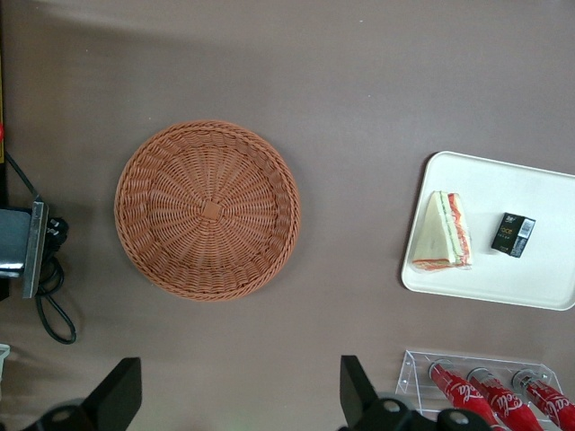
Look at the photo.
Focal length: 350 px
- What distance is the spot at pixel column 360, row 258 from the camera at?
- That's 65.0cm.
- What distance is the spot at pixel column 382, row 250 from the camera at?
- That's 65.1cm.
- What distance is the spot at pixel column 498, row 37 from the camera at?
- That's 59.7cm.
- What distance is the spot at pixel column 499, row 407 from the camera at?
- That's 62.3cm.
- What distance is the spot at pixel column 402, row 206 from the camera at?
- That's 63.8cm.
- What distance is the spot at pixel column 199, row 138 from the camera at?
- That's 55.2cm.
